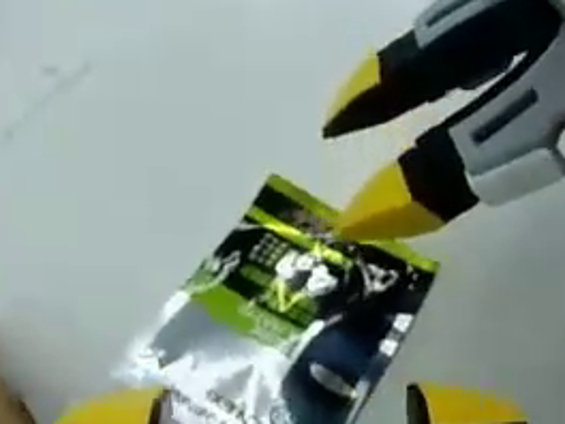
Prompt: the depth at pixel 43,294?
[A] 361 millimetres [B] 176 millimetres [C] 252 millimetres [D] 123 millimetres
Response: [C] 252 millimetres

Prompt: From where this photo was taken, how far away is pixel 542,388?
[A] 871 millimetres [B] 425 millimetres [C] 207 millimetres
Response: [C] 207 millimetres

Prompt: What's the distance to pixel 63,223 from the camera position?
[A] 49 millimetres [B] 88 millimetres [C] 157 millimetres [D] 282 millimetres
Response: [D] 282 millimetres

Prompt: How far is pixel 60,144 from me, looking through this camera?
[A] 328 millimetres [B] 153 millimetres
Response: [A] 328 millimetres

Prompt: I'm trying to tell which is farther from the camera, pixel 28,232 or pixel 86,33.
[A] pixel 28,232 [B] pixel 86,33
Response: [B] pixel 86,33

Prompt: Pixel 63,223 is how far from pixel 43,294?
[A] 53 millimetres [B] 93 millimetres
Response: [A] 53 millimetres

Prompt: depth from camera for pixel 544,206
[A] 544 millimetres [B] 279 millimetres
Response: [B] 279 millimetres

